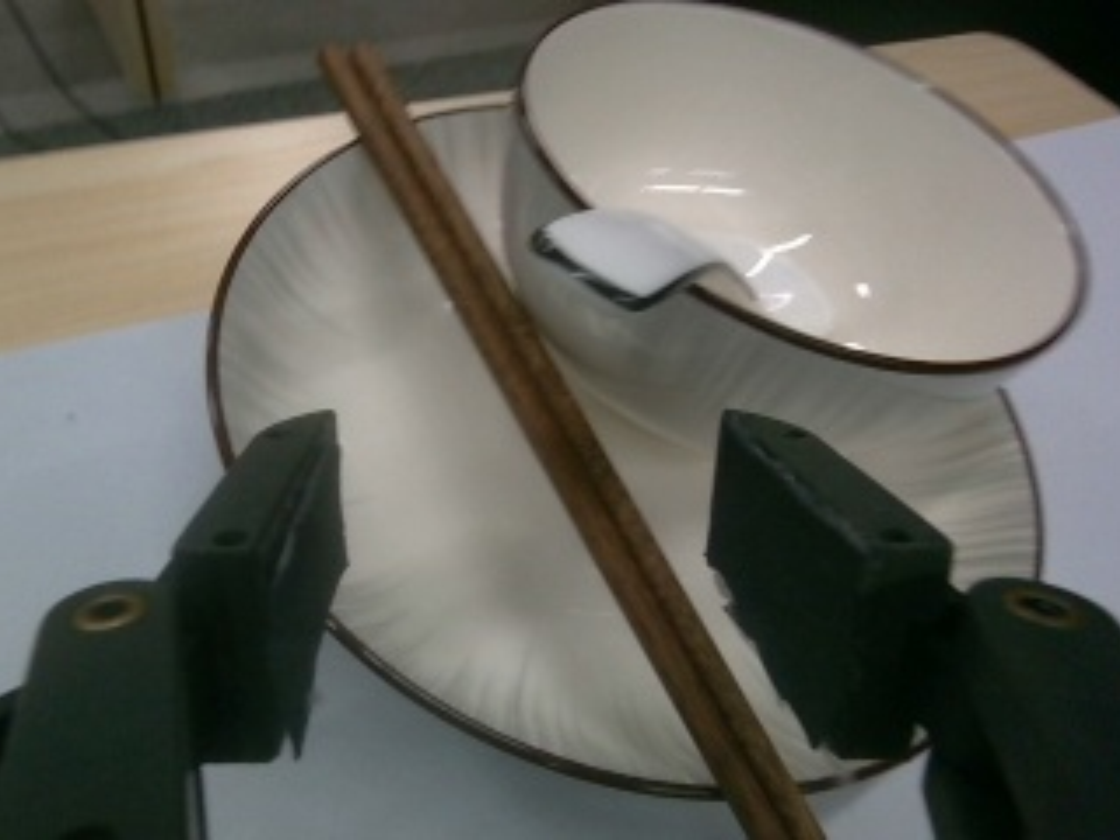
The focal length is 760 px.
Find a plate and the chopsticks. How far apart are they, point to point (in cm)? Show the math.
Plate: pixel (414, 526), depth ~ 16.0 cm
Chopsticks: pixel (537, 383), depth ~ 14.7 cm
Gap across the image ~ 3.8 cm
Depth gap = 16.0 - 14.7 = 1.3 cm
Straight-line distance = sqrt(gap across the image**2 + depth gap**2) = sqrt(3.8**2 + 1.3**2) = 4.0 cm
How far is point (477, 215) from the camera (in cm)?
19.8
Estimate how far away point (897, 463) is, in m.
0.18
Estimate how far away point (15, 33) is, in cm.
114.1
